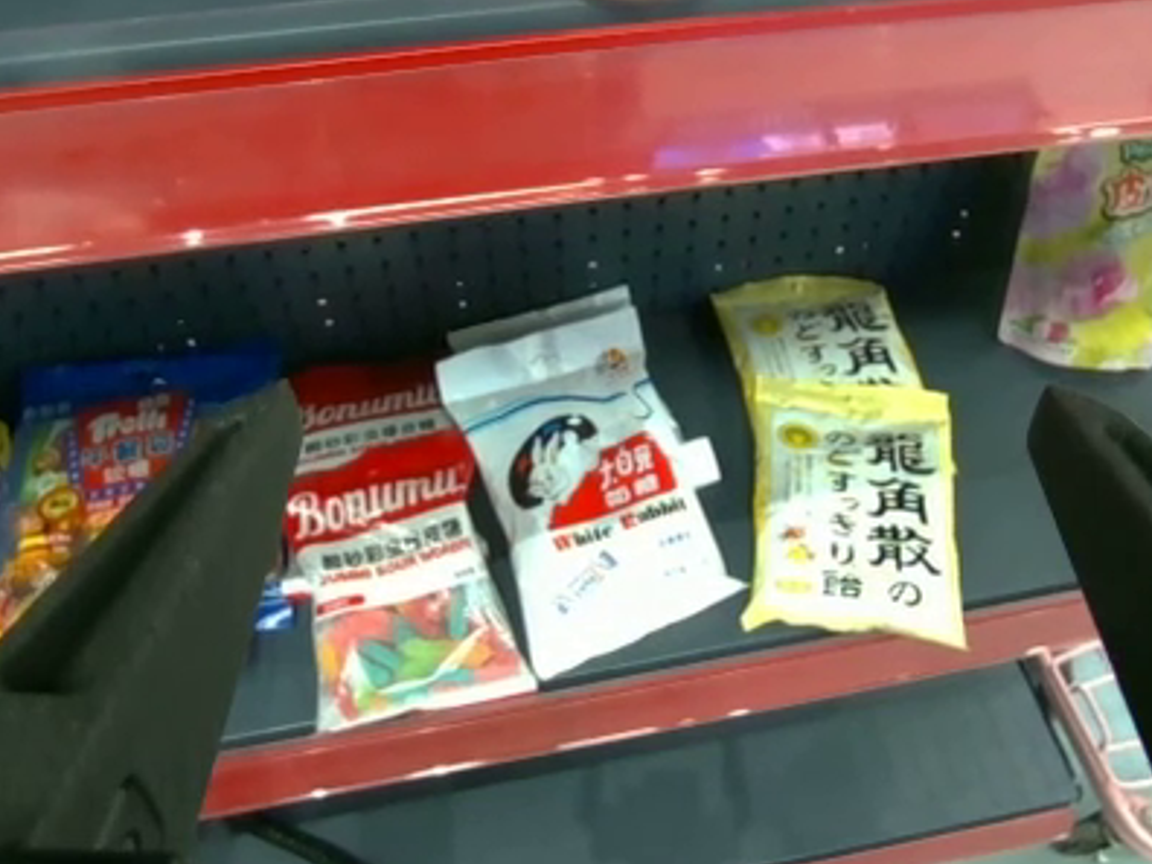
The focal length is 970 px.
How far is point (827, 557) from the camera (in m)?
0.592
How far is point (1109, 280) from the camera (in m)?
0.667
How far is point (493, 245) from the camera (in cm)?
66.4
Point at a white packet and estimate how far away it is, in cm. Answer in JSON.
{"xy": [548, 394], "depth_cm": 62.7}
